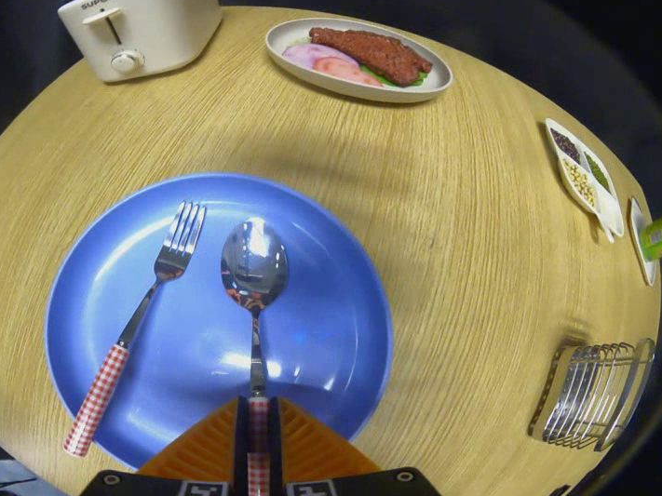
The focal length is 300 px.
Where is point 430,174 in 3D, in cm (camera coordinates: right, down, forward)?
(8.2, -6.8, 23.1)

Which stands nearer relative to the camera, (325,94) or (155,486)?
(155,486)

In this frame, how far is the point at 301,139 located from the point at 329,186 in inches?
2.12

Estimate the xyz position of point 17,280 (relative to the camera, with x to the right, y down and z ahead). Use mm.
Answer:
(-244, 22, 144)

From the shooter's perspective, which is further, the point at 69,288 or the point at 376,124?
the point at 376,124

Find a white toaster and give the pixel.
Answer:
(140, 21)

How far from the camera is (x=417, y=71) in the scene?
26.0cm

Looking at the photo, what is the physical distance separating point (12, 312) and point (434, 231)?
0.334 metres

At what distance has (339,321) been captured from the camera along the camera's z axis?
0.168 m

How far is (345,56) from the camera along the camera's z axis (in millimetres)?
264

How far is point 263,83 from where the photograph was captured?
0.250m

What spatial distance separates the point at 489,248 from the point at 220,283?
0.195 meters

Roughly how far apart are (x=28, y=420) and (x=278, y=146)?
32.5cm

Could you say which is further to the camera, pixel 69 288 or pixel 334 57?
pixel 334 57

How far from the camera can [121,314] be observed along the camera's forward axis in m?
0.149

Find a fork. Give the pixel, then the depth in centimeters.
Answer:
[140, 317], 14.3 centimeters

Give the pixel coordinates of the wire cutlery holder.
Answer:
(591, 394)

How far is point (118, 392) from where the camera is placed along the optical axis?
0.129m

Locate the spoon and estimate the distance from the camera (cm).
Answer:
(255, 275), 16.7 cm

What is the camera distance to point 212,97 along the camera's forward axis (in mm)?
235

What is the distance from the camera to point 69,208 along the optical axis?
6.85 inches

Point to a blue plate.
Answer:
(307, 340)
